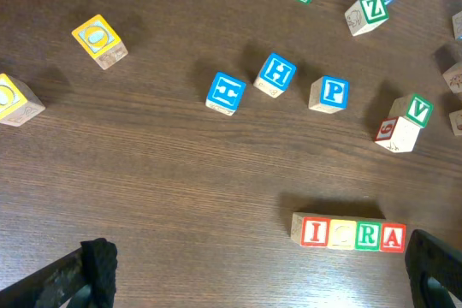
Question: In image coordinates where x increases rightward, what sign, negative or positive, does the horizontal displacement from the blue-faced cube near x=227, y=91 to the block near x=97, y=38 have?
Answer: Negative

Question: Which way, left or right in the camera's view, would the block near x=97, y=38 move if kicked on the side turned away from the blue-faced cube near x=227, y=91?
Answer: Right

